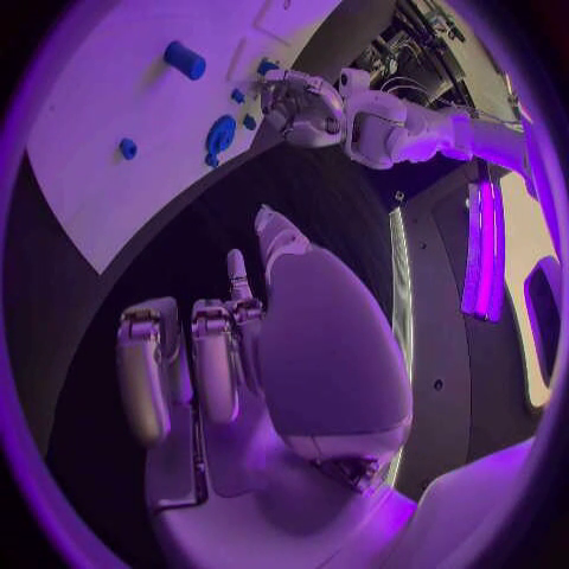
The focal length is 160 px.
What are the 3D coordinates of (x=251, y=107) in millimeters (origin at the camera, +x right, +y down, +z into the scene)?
(-52, -267, 229)

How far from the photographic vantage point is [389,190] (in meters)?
2.060

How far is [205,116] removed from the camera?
0.161 m

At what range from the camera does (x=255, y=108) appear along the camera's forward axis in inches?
9.46

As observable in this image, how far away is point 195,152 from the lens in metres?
0.199

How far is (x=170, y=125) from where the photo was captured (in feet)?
0.395

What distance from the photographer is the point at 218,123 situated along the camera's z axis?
189 mm

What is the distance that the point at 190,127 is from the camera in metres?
0.152

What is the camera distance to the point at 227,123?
198 millimetres

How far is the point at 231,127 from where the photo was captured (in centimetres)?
21.1
